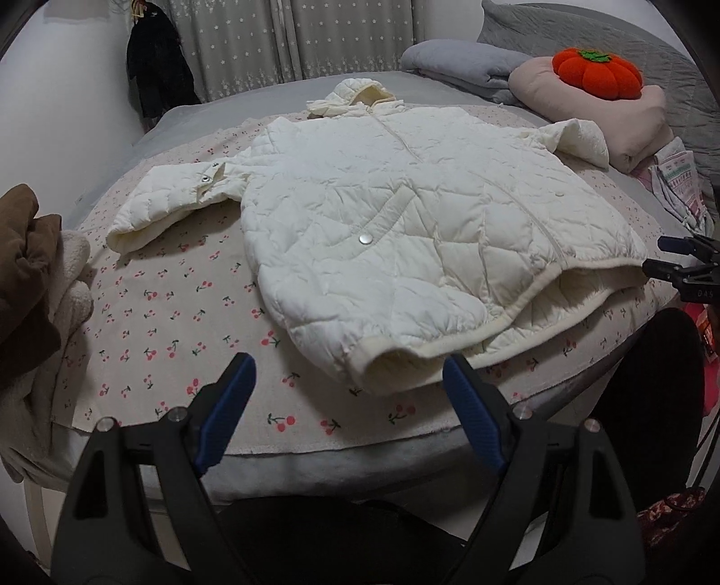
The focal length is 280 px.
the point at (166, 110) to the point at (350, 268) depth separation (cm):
129.1
